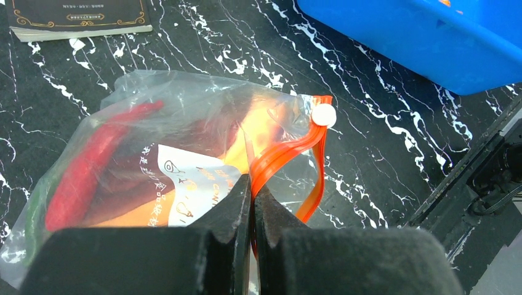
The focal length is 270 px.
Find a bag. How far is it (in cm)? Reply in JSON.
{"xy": [187, 130], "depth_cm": 31.3}
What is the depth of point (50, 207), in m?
0.27
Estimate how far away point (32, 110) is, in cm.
28.8
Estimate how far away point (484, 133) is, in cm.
44.7
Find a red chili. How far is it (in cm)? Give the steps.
Position in the image: (71, 200)
Opposite edges: (48, 230), (136, 105)
Apparent size = √((136 − 48)² + (230 − 105)²) = 153 px
Real size ≈ 15.7 cm
Distance from the camera = focal length × real size / apparent size = 270 × 15.7 / 153 = 27.7 cm
